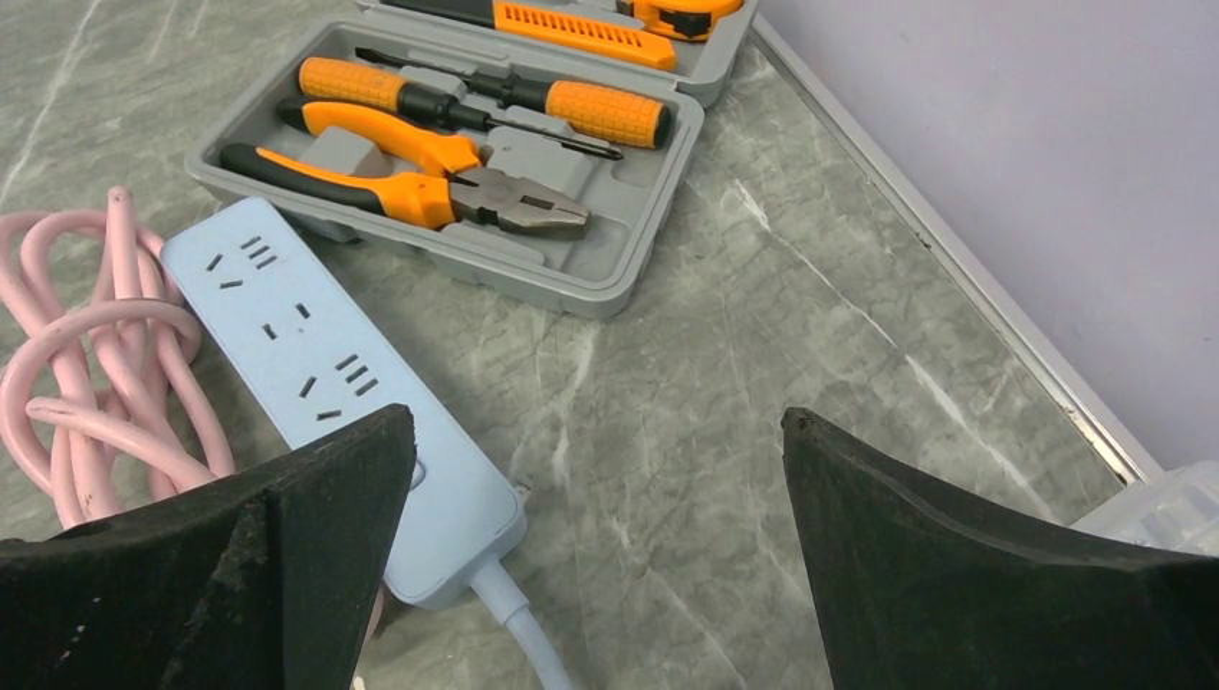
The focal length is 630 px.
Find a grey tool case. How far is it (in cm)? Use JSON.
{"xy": [572, 276], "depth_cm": 24.7}
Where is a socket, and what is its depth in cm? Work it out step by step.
Location: (319, 365)
Opposite edges: (285, 438), (400, 357)
Apparent size = √((400 − 285)² + (438 − 357)²) = 141 px
True size ≈ 4.3 cm
Depth = focal length × true size ÷ apparent size = 630 × 4.3 ÷ 141 = 19.2 cm
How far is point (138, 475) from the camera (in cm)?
21.6
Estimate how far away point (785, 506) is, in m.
0.213
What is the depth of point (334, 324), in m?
0.216
